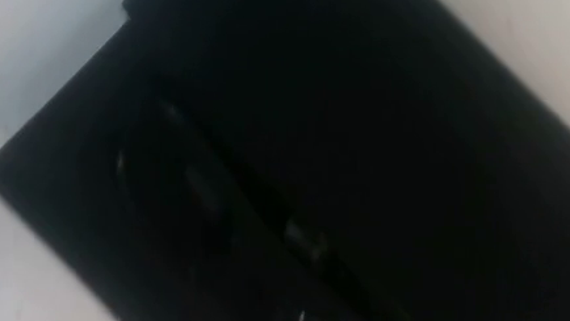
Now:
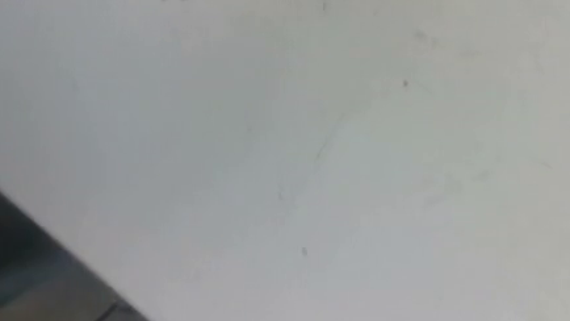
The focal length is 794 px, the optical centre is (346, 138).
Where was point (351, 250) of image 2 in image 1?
out of view
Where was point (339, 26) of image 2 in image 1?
out of view
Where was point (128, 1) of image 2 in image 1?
out of view
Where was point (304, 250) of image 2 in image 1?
out of view
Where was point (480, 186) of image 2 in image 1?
out of view
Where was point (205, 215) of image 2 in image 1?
out of view
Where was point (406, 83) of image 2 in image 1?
out of view
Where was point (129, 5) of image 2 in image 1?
out of view
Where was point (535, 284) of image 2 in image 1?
out of view
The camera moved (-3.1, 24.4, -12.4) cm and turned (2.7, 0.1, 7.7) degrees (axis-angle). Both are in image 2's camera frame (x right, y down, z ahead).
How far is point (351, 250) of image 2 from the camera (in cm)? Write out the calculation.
Match in image 1: out of view, so can't triangulate
Depth ≈ 38.0 cm
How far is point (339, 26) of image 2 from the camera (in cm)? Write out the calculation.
Match in image 1: out of view, so can't triangulate
Depth ≈ 39.2 cm
